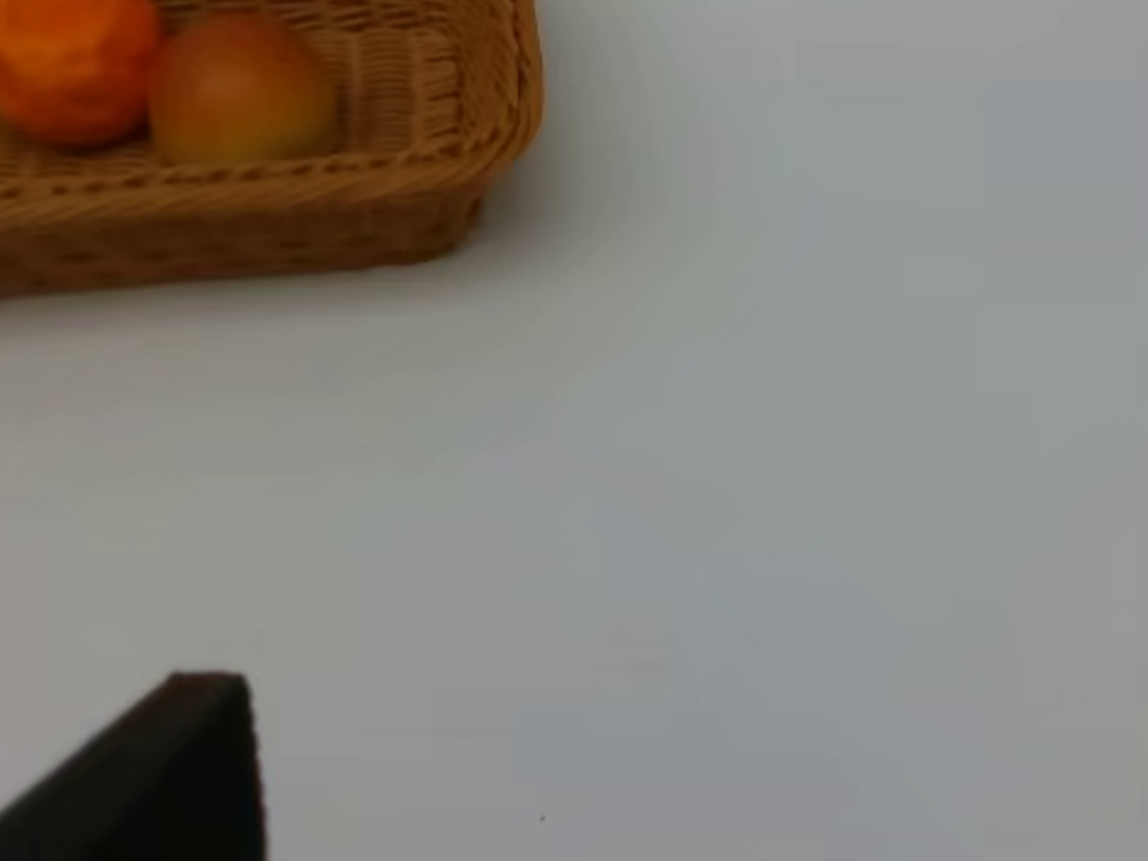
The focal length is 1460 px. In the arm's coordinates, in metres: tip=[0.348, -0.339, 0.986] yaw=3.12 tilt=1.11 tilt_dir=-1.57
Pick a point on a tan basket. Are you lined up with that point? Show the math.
Tan basket: pixel (183, 220)
Going straight down, the gripper lands: below the picture
Gap right in the picture ≈ -0.174 m
Gap up in the picture ≈ 0.301 m
Picture right, in the arm's axes = (cos(yaw), sin(yaw)) = (cos(3.12), sin(3.12)) = (-1.000, 0.022)
Picture up, in the arm's axes = (-sin(yaw), cos(yaw)) = (-0.022, -1.000)
Move = gap right * picture right + gap up * picture up = -0.174 * (-1.000, 0.022) + 0.301 * (-0.022, -1.000) = (0.167, -0.305) m
New position = tip + move = (0.348, -0.339) + (0.167, -0.305) = (0.515, -0.644) m
Length of the move = sqrt(0.167^2 + (-0.305)^2) = 0.348 m
Lined up (within 0.02 m)? 0.348 >= 0.02, so no
